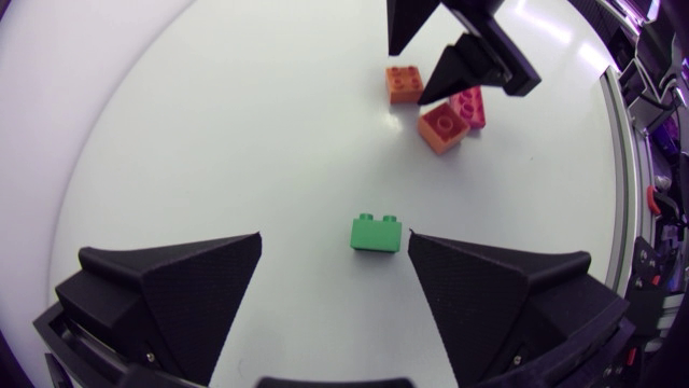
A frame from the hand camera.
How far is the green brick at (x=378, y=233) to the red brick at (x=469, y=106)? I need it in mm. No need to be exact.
146mm
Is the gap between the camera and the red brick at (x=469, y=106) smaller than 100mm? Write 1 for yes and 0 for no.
0
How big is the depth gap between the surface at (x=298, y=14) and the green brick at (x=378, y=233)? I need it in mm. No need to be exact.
148mm
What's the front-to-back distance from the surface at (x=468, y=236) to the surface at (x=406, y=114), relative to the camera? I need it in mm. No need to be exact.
45mm
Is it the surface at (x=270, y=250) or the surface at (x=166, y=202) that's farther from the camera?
the surface at (x=166, y=202)
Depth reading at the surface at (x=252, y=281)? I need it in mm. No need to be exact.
180mm
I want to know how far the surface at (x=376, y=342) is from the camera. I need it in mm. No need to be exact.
149mm
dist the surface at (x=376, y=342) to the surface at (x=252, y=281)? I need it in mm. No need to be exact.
109mm
